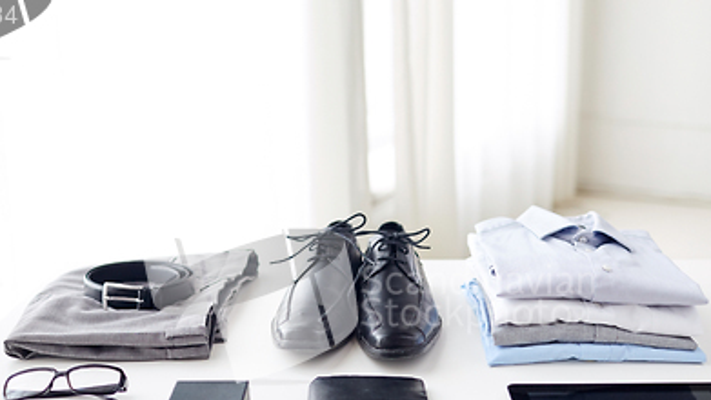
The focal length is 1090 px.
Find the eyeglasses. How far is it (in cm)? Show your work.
Location: (73, 379)
Edge pixels: (2, 390), (126, 379)
Size in pixels = sqrt((126 - 2)^2 + (390 - 379)^2) = 124 px
Actual size ≈ 13.7 cm
Depth = focal length * actual size / size in pixels = 1090 * 13.7 / 124 = 120.4 cm
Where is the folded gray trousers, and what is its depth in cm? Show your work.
Location: (133, 328)
Edge pixels: (6, 342), (255, 277)
Size in pixels = sqrt((255 - 6)^2 + (342 - 277)^2) = 257 px
Actual size ≈ 29.6 cm
Depth = focal length * actual size / size in pixels = 1090 * 29.6 / 257 = 125.5 cm
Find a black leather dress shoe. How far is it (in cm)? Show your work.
Location: (395, 297)
Edge pixels: (393, 222), (397, 359)
Size in pixels = sqrt((397 - 393)^2 + (359 - 222)^2) = 137 px
Actual size ≈ 15.6 cm
Depth = focal length * actual size / size in pixels = 1090 * 15.6 / 137 = 124.1 cm
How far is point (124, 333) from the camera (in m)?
1.24
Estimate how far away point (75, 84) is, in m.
1.65
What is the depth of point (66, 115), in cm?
165.0
